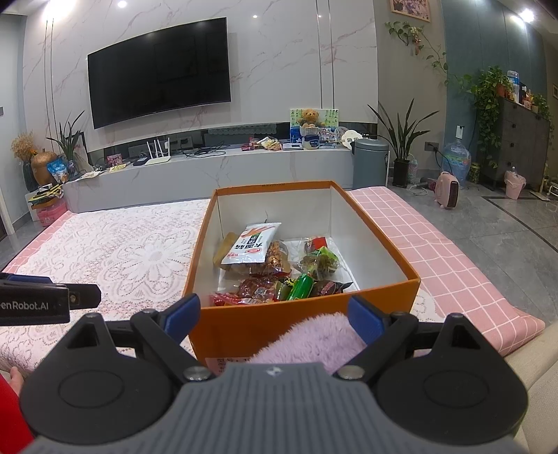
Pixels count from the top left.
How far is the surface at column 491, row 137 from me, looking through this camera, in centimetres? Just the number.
169.5
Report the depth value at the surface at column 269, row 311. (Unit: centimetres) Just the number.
19.7
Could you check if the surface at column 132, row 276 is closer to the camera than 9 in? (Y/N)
N.
